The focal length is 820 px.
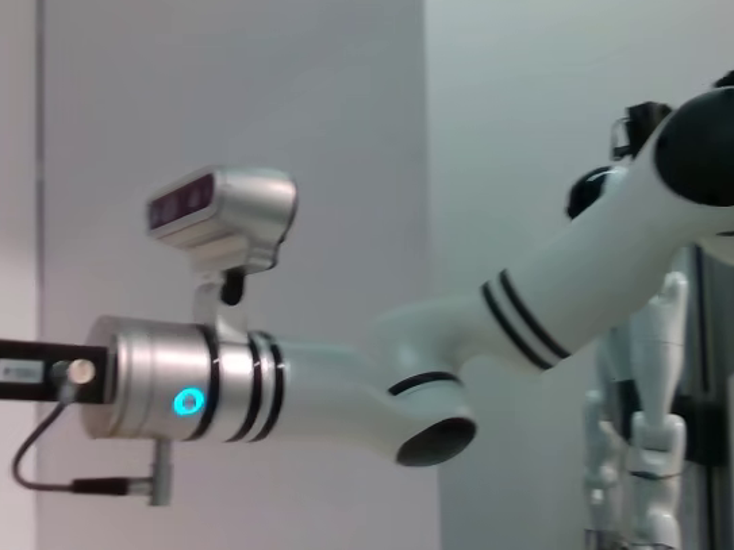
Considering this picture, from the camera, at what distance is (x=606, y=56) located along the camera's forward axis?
2437mm

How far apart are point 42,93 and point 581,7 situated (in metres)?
1.958

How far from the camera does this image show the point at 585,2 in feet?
8.008

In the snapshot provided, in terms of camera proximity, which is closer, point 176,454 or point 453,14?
point 176,454

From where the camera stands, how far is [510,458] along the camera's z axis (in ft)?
8.083

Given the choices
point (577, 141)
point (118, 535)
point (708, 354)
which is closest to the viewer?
point (118, 535)

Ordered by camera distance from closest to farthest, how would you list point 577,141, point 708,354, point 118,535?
point 118,535 → point 708,354 → point 577,141

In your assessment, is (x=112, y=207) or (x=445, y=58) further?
(x=445, y=58)

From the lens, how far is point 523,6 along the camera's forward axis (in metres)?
2.449

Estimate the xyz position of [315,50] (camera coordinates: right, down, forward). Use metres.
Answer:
(-0.051, -0.224, 0.823)

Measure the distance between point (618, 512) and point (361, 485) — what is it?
149.3 centimetres

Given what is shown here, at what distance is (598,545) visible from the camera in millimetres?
2160

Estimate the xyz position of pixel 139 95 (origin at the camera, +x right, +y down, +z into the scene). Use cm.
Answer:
(-23.0, -18.2, 83.3)

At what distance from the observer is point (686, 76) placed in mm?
2440

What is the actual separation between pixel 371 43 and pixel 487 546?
6.427 feet

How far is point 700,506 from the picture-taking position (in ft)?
5.947

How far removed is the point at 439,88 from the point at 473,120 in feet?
0.460

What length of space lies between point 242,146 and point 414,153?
6.74 inches

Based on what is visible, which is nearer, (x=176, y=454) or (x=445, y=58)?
(x=176, y=454)

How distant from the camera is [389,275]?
801 mm

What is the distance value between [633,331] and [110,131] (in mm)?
1296

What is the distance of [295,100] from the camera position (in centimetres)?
82.0

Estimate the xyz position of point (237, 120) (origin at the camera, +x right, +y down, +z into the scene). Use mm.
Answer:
(-130, -155, 823)
